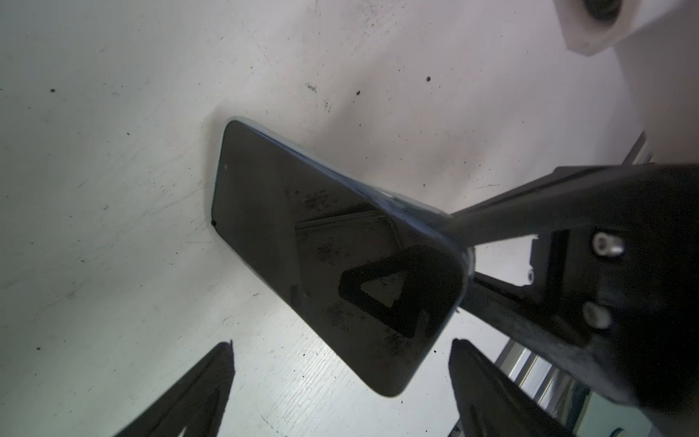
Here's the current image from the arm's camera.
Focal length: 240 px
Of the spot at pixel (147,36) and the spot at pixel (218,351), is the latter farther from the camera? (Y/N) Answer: N
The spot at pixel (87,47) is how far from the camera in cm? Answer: Around 15.5cm
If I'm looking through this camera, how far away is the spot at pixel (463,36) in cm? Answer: Around 21.8cm
